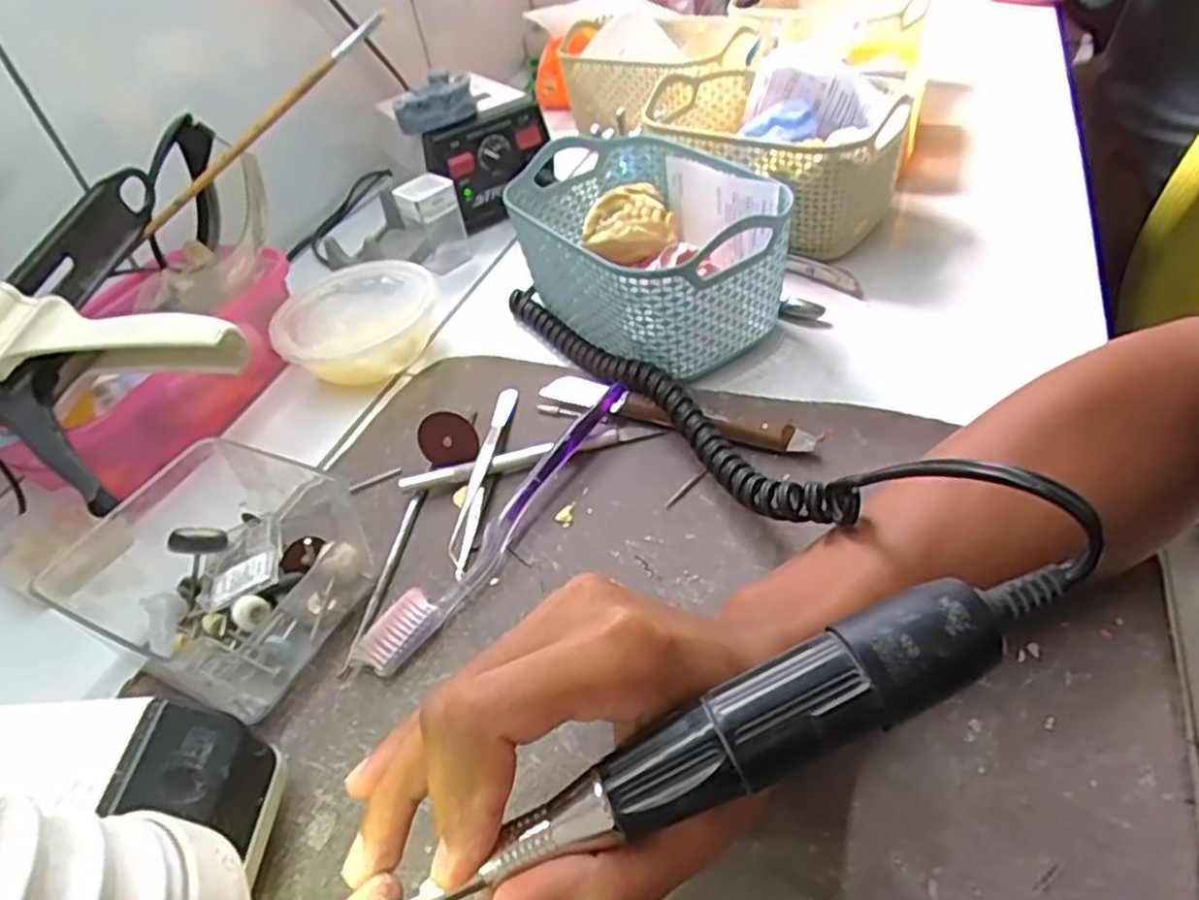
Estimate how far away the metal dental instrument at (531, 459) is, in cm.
39.1
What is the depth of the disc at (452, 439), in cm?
39.6
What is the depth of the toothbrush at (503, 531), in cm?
35.9
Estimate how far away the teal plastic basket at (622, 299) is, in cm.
45.8
